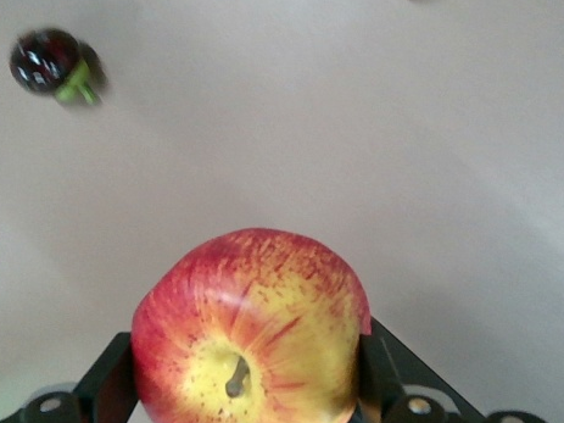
Quick one: depth of pixel 70,143? about 456 millimetres
From the camera, how far is pixel 65,103? about 447 millimetres
distance camera pixel 229,177 about 430 millimetres
Which has the lower depth value, pixel 239,306 or pixel 563,120? pixel 239,306
At what distance from the camera does pixel 441,200 appear? about 397 millimetres
